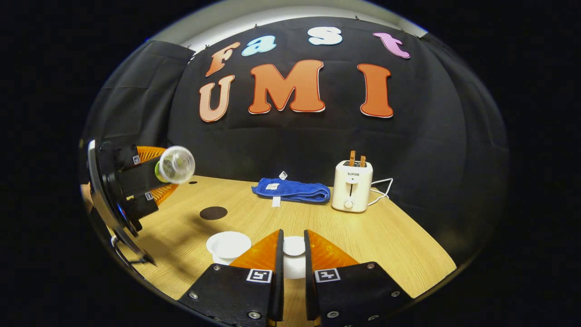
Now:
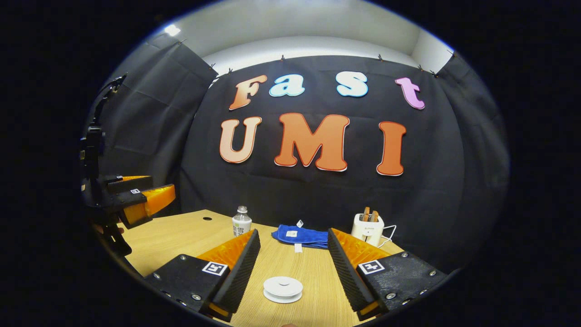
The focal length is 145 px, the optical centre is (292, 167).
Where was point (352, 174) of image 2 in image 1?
[332, 115]
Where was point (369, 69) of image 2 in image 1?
[344, 25]
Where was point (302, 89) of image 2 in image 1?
[274, 45]
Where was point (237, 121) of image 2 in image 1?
[212, 84]
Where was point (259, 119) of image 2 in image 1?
[232, 76]
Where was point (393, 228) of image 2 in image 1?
[389, 182]
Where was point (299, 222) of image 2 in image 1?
[282, 174]
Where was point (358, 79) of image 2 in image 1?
[331, 32]
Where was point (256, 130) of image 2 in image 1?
[230, 87]
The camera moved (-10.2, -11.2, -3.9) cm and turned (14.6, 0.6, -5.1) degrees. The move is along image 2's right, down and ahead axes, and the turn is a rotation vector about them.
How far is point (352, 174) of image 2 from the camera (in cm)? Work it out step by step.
Same point in image 1: (332, 115)
Lens distortion: too large to triangulate
Depth ≈ 60.4 cm
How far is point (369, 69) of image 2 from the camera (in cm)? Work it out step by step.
Same point in image 1: (344, 25)
Lens distortion: too large to triangulate
Depth ≈ 63.1 cm
